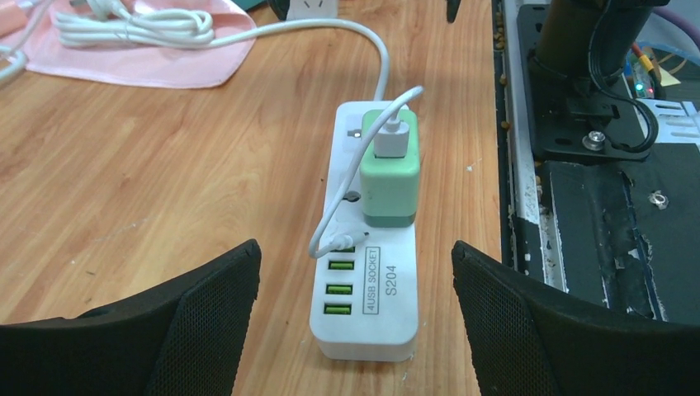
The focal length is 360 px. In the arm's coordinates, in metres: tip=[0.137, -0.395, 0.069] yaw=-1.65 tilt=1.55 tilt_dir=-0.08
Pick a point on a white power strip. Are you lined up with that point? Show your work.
White power strip: pixel (363, 321)
Going straight down, the gripper lands at: (360, 273)
Error right in the picture ≈ 0.002 m
Error up in the picture ≈ -0.023 m
Picture right, in the arm's axes = (cos(yaw), sin(yaw)) = (cos(-1.65), sin(-1.65)) = (-0.079, -0.997)
Picture up, in the arm's axes = (-sin(yaw), cos(yaw)) = (0.997, -0.079)
Move = error right · picture right + error up · picture up = 0.002 · (-0.079, -0.997) + (-0.023) · (0.997, -0.079) = (-0.023, 0.000) m
Target = tip + move = (0.137, -0.395) + (-0.023, 0.000) = (0.114, -0.395) m
Distance to move = √((-0.023)² + 0.000²) = 0.023 m
Lined up (within 0.02 m)? 0.023 ≥ 0.02, so no
